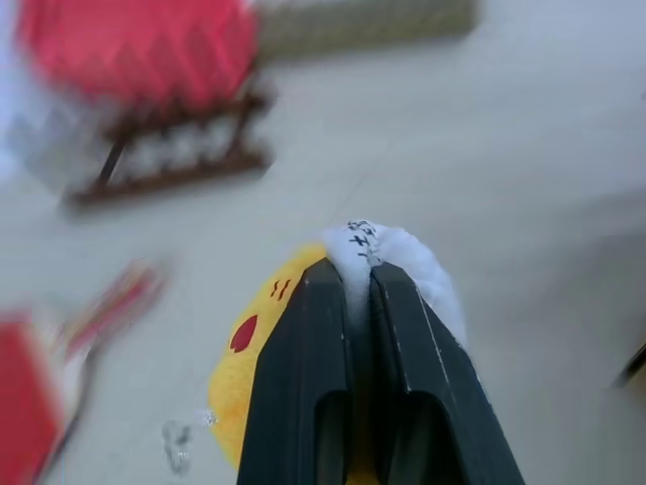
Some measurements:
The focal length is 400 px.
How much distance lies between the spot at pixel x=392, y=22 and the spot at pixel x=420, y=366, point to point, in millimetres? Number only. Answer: 470
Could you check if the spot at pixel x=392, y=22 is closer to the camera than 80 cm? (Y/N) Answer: Y.
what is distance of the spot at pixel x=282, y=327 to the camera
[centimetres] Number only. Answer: 7.0
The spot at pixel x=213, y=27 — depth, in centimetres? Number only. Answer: 40.7
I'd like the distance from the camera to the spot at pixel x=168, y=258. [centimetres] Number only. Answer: 33.3
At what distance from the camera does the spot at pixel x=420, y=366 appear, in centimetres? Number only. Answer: 6.0
